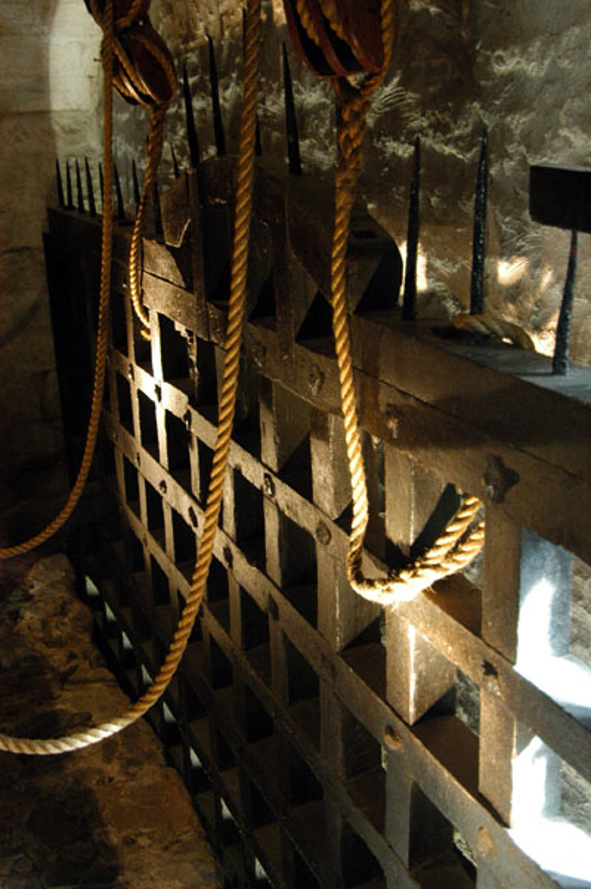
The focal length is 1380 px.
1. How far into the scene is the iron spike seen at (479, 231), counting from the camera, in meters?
around 3.143 m
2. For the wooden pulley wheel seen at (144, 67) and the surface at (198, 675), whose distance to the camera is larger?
the surface at (198, 675)
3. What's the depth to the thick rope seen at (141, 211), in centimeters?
around 463.6 cm
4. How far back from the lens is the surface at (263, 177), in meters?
around 3.879 m
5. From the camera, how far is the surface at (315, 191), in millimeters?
around 3719 mm
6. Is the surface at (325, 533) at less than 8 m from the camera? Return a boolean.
true
